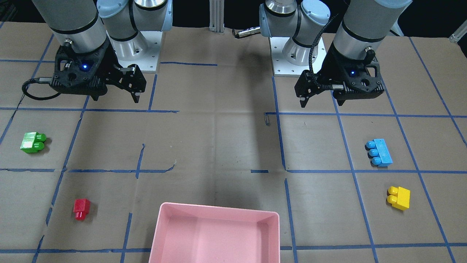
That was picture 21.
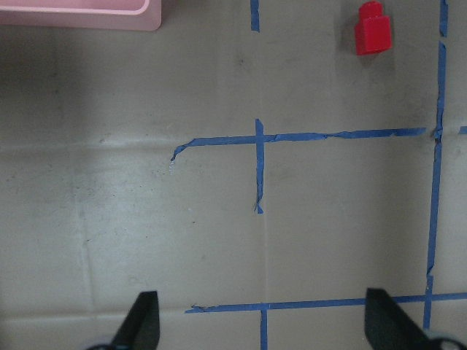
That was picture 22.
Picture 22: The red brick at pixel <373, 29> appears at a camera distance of 397 mm.
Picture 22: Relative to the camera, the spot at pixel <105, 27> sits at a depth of 413 mm.
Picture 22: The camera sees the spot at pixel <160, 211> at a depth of 463 mm.
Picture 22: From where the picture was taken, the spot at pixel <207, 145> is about 448 mm away.
